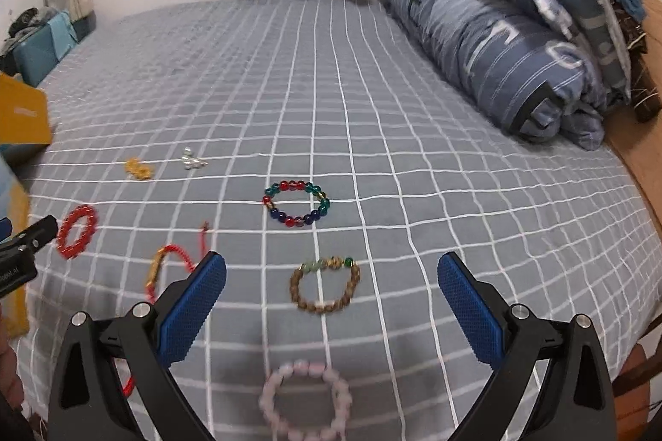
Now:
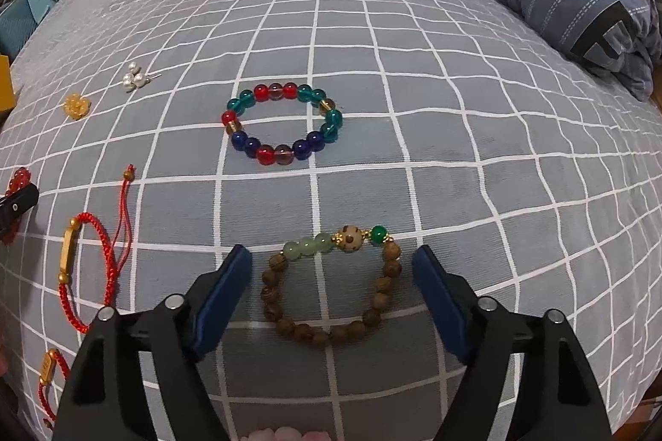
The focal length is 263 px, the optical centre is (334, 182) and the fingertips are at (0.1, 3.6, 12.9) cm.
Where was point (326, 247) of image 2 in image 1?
[322, 266]
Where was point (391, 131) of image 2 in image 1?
[356, 209]
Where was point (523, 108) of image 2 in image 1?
[445, 188]
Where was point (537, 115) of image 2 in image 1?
[455, 191]
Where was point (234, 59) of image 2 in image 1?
[263, 159]
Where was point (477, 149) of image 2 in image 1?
[407, 218]
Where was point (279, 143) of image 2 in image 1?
[296, 215]
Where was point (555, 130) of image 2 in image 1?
[470, 199]
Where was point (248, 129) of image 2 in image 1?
[278, 206]
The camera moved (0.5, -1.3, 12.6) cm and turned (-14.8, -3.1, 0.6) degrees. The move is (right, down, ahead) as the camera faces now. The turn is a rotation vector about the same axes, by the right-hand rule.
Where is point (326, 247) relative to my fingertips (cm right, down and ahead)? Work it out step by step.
Match in image 1: (322, 266)
Lens distortion: too large to triangulate
Estimated depth ≈ 11.4 cm
Right of the camera = (x - centre x) × depth / focal length = (326 - 334) × 11.4 / 263 = -0.3 cm
Down from the camera = (y - centre y) × depth / focal length = (247 - 182) × 11.4 / 263 = 2.8 cm
From the fingertips = (right, down, depth) - fingertips = (-0.3, 2.8, 11.4) - (0.1, 3.6, 12.9) = (-0.4, -0.8, -1.5) cm
Would the fingertips close on that exact spot? maybe
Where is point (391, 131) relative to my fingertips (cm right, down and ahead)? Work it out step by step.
Match in image 1: (356, 209)
Lens distortion: too large to triangulate
Estimated depth ≈ 14.5 cm
Right of the camera = (x - centre x) × depth / focal length = (391 - 334) × 14.5 / 263 = 3.1 cm
Down from the camera = (y - centre y) × depth / focal length = (131 - 182) × 14.5 / 263 = -2.8 cm
From the fingertips = (right, down, depth) - fingertips = (3.1, -2.8, 14.5) - (0.1, 3.6, 12.9) = (3.0, -6.4, 1.6) cm
Would the fingertips close on that exact spot? no
